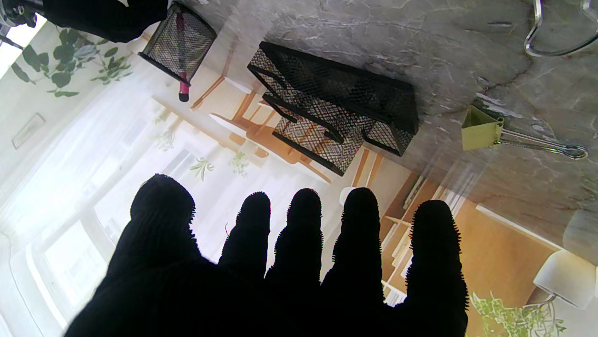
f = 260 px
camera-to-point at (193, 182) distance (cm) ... 65.8
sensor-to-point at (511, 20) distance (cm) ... 13.1
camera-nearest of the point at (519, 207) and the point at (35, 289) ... point at (519, 207)
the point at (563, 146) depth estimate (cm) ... 19.8
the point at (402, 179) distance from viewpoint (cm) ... 55.1
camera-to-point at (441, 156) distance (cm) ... 37.2
